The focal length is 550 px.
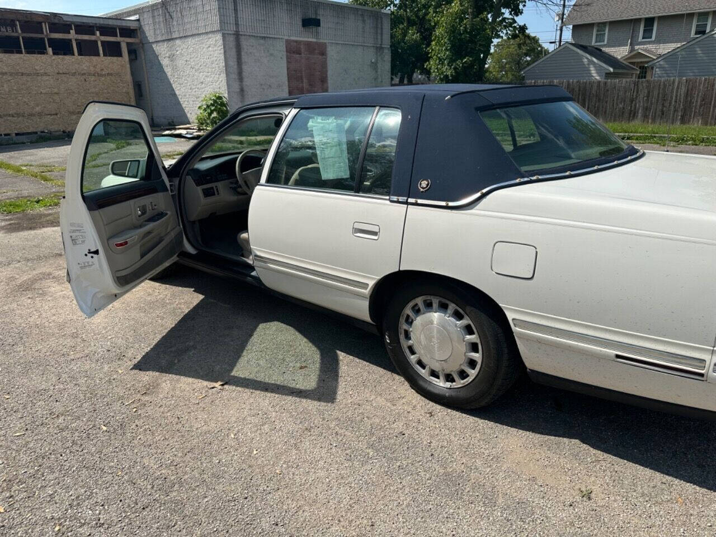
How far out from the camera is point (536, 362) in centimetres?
271

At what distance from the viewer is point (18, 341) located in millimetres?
4207

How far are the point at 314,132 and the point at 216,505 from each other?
2319 mm

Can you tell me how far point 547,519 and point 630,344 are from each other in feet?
2.75

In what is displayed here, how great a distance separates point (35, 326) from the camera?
447 centimetres

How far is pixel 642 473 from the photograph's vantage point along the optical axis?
2.62 meters

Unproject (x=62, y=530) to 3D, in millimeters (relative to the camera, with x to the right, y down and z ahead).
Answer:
(-1286, 1140, 2385)

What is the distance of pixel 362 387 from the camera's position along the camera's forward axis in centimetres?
346

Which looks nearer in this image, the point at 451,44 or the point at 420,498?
the point at 420,498

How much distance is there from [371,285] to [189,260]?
218cm

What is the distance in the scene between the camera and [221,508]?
8.18ft

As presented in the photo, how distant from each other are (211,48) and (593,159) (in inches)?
932

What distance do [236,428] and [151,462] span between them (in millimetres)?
470

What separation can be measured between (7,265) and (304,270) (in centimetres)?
424

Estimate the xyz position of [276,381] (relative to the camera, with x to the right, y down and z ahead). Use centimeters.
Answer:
(-53, 73, 354)

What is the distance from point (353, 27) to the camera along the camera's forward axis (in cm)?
2827

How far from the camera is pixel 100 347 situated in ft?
13.4

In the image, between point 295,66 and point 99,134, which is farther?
point 295,66

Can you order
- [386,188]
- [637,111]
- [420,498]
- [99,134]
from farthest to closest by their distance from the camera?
1. [637,111]
2. [99,134]
3. [386,188]
4. [420,498]

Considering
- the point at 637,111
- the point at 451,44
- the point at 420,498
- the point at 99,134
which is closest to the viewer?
the point at 420,498

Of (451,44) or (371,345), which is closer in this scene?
(371,345)

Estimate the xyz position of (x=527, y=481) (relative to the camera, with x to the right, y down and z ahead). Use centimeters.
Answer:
(81, 101, 260)

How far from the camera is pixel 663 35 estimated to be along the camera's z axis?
33.2 m
